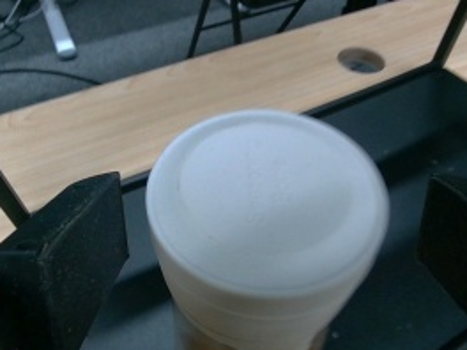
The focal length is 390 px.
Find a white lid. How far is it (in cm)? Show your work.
Position in the image: (266, 197)
Edge pixels: (151, 228), (384, 228)
Size in the image = 384 − 151 = 233 px
True size ≈ 5.1 cm
Distance = focal length × true size / size in the image = 390 × 5.1 / 233 = 8.5 cm
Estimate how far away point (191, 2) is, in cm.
180.9
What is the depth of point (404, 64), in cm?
40.1
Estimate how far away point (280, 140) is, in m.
0.099
